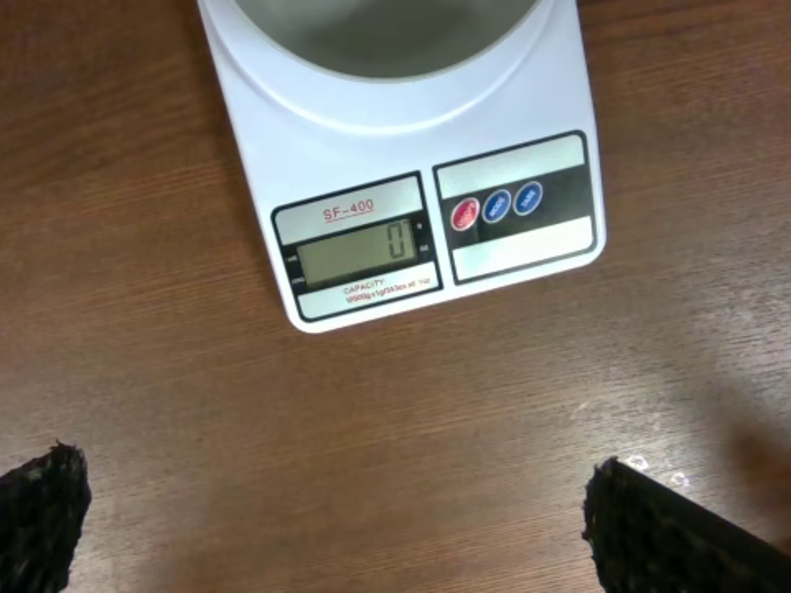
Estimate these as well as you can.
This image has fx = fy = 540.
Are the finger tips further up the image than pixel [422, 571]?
Yes
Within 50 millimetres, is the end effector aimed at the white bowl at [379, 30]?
No
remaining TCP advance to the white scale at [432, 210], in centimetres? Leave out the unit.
16.1
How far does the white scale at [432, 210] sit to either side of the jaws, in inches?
1.5 right
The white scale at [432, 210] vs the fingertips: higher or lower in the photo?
Higher
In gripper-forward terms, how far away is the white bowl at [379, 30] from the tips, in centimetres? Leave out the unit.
15.7
